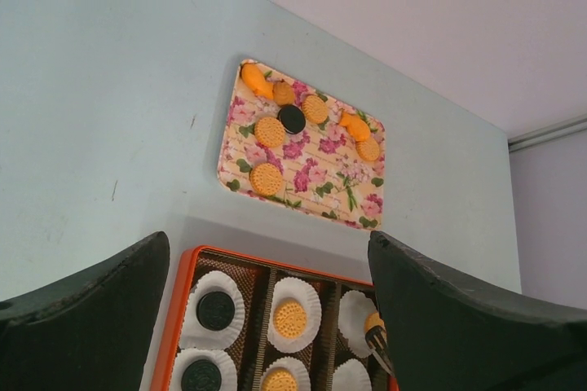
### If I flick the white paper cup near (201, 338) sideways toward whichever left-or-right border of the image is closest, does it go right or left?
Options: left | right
left

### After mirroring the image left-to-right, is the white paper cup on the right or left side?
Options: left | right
right

